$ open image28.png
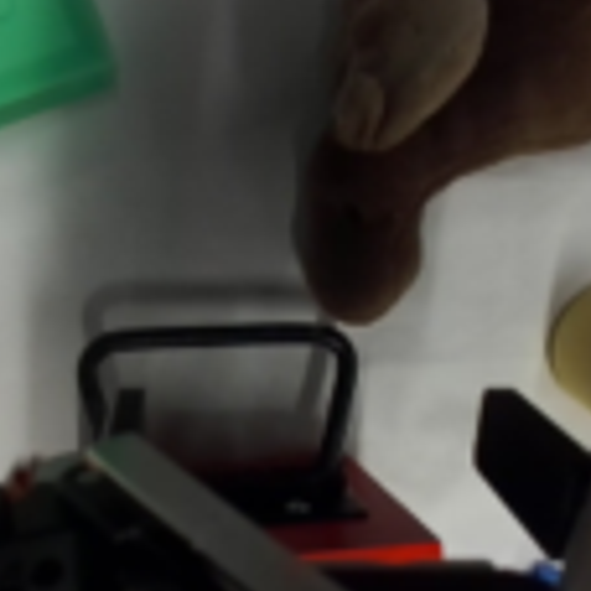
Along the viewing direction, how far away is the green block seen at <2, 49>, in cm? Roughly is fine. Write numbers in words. Eighteen centimetres.
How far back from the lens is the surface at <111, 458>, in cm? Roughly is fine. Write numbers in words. Ten centimetres.
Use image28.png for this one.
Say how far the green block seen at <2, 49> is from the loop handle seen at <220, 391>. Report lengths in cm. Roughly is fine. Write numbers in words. Fifteen centimetres.
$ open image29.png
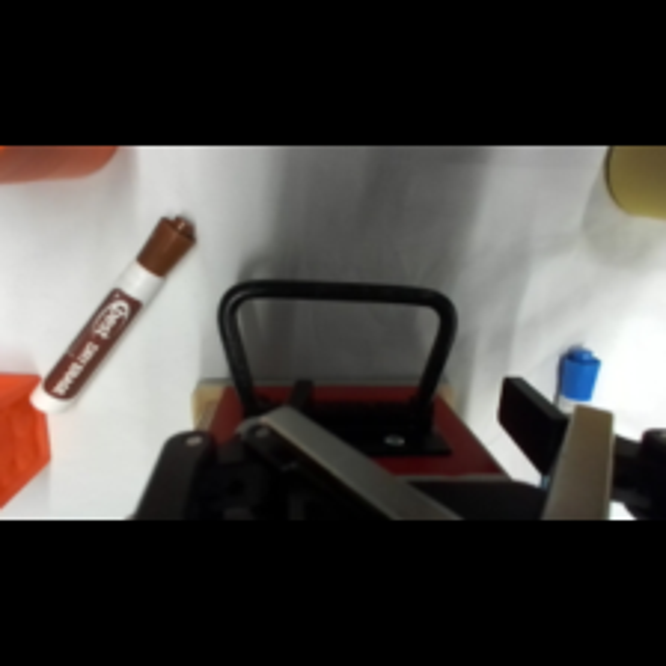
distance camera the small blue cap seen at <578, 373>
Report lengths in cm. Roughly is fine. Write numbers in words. Twenty-two centimetres.
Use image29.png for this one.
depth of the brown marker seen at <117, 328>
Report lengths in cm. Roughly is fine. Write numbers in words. Nineteen centimetres.
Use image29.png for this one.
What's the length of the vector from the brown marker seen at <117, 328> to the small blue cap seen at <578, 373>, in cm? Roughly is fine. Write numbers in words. Twenty-six centimetres.
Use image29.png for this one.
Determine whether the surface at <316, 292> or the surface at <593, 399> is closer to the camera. The surface at <316, 292>.
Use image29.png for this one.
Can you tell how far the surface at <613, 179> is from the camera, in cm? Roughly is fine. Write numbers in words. Nineteen centimetres.
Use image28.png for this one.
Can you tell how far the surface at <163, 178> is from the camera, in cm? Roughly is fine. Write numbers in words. Twenty-four centimetres.
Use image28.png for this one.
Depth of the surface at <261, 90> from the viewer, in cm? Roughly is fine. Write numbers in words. Twenty-five centimetres.
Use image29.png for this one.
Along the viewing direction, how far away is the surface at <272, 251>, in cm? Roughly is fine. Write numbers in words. Nineteen centimetres.
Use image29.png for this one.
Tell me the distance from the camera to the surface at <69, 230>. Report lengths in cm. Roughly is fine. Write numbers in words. Eighteen centimetres.
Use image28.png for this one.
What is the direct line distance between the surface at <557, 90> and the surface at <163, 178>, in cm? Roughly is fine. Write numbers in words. Fourteen centimetres.
